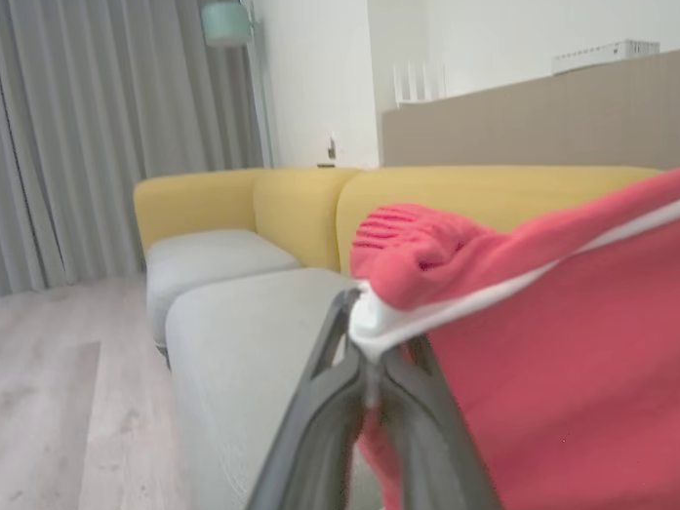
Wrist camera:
From the lens, pixel <195, 50> is about 352 centimeters away.
From where the picture was taken, pixel <178, 442> is about 133 centimeters away.
Of the pair pixel <330, 280> and pixel <534, 104>, the one farther out is pixel <330, 280>.
As the crow flies, pixel <195, 50> to pixel <178, 442> is 302 centimeters.
The range from the camera to pixel <170, 292> is 175 centimeters.
Looking through the camera, pixel <97, 162> is about 336 centimeters away.
